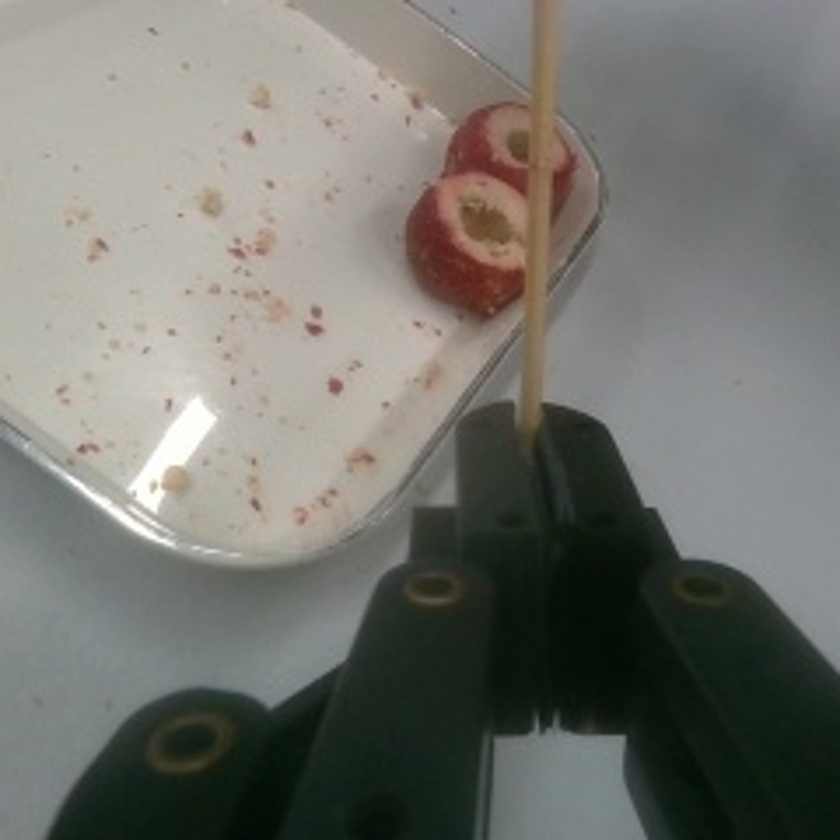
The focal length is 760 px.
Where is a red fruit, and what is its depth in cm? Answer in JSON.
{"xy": [470, 215], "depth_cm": 16.5}
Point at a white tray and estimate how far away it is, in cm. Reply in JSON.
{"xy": [155, 334], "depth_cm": 14.4}
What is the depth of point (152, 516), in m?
0.127
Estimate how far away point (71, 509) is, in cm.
12.6
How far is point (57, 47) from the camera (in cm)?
16.9
